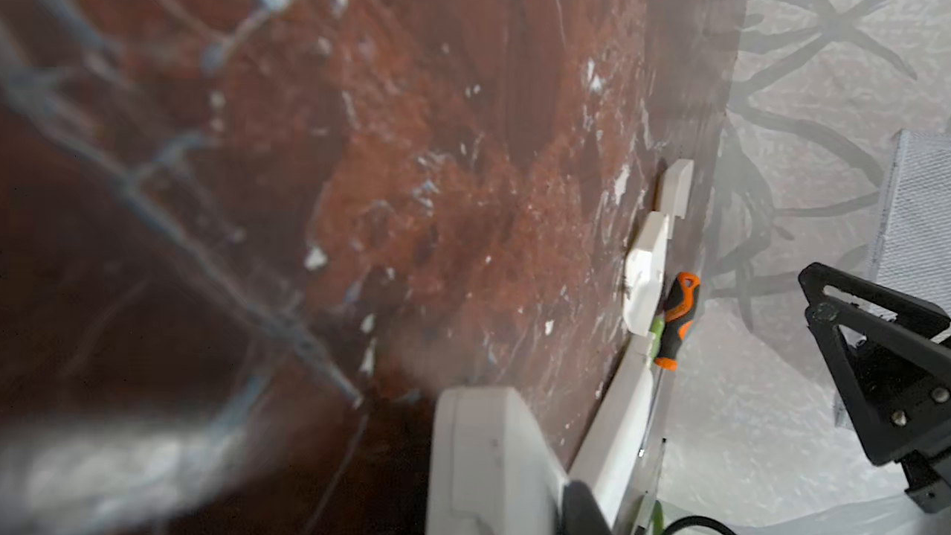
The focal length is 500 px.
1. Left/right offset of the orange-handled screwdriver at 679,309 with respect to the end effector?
About 6.0 inches to the right.
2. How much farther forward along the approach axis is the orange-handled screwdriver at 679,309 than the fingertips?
About 11.2 inches.
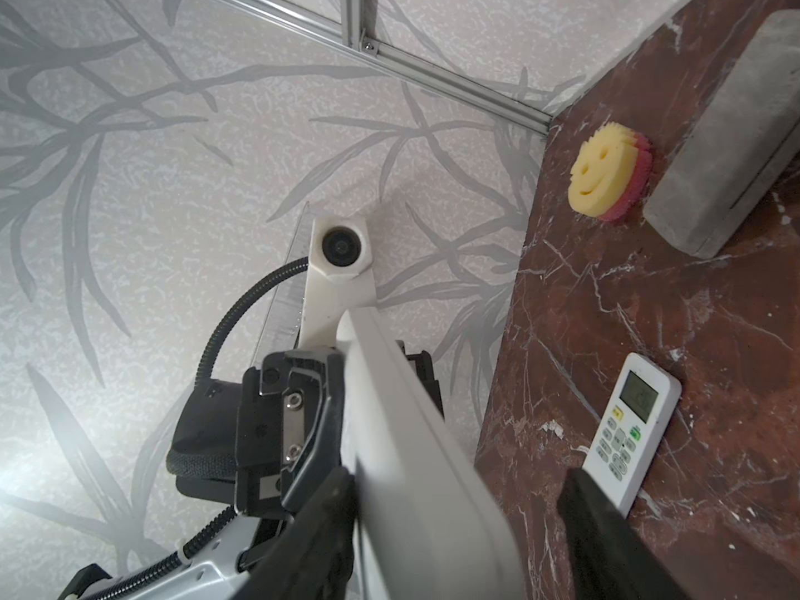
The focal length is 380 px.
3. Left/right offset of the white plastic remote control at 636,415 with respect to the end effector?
About 6.2 inches to the right.
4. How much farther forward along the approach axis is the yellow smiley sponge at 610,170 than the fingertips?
About 13.7 inches.
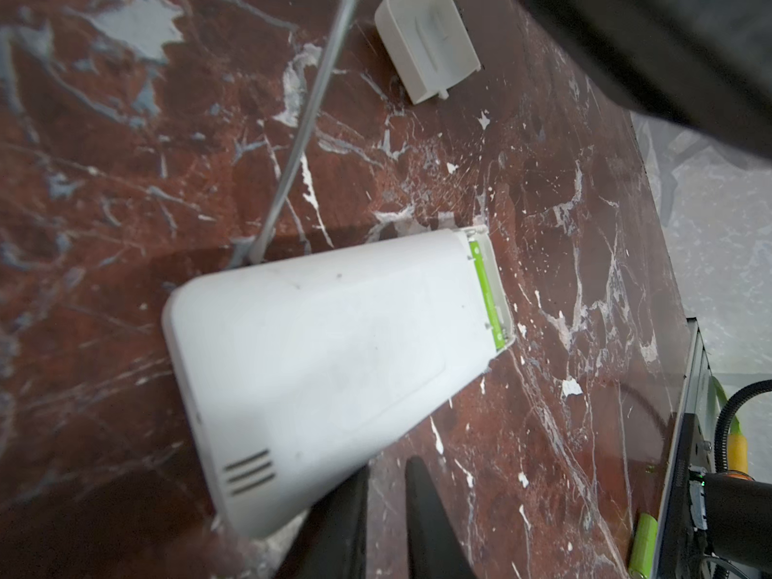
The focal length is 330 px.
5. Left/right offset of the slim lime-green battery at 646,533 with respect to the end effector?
About 7.1 inches to the right.
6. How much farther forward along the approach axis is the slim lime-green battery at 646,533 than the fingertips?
About 2.7 inches.
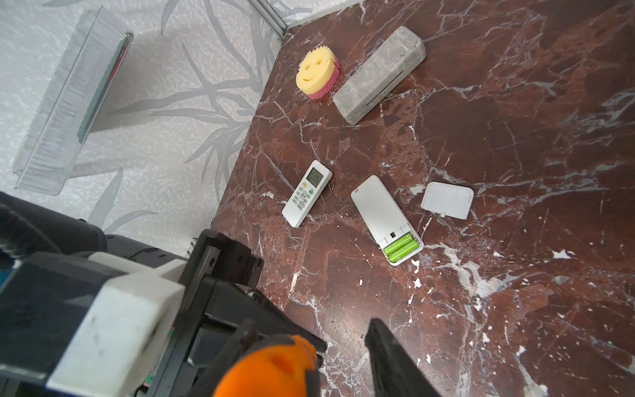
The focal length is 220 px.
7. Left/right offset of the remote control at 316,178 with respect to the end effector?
About 0.7 inches to the right.
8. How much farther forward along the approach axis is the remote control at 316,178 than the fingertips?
About 14.0 inches.
